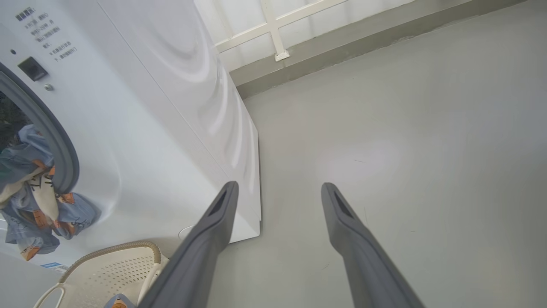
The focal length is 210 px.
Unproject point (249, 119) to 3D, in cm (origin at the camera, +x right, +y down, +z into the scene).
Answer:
(-7.6, -11.0, 69.1)

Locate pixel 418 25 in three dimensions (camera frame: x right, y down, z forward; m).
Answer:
(0.580, -0.511, 0.824)

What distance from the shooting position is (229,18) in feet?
2.889

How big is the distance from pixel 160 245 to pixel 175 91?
0.341 metres

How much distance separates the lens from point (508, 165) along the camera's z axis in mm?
381

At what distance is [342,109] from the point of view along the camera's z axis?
68.9 cm

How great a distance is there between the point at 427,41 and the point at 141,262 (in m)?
1.149

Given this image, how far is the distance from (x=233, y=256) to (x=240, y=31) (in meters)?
0.880

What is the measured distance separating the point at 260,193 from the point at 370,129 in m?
0.347

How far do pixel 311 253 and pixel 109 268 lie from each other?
0.459 m

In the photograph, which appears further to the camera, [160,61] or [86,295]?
[86,295]

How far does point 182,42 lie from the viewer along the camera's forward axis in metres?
0.367

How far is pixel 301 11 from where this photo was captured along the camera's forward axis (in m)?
0.864

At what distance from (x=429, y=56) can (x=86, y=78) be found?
926mm

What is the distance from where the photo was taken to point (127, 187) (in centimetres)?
32.3

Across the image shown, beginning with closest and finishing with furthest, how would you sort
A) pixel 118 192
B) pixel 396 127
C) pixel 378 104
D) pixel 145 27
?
pixel 145 27 → pixel 118 192 → pixel 396 127 → pixel 378 104

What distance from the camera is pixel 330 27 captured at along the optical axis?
1.012 m

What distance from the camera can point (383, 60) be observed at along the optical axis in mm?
800

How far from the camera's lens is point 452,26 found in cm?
78.7

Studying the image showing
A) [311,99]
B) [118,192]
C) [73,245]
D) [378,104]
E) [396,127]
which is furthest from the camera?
[311,99]

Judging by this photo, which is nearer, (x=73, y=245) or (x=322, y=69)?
(x=73, y=245)

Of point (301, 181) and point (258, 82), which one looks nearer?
point (301, 181)

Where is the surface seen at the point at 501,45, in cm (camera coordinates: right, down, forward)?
(70.9, -33.4, 61.4)
